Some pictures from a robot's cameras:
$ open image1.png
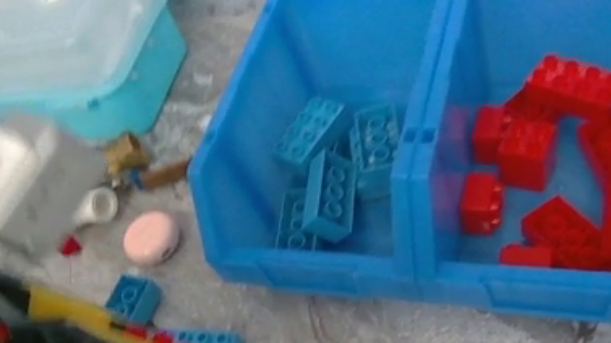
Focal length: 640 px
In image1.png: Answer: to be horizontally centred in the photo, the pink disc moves right.
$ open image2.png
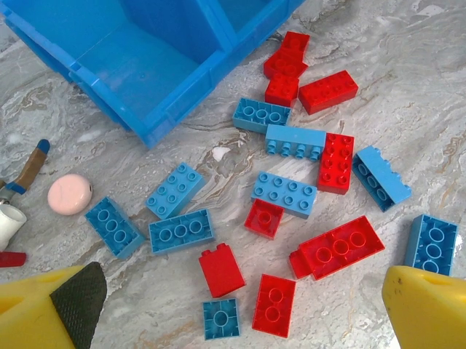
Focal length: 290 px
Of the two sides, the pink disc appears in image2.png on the left.
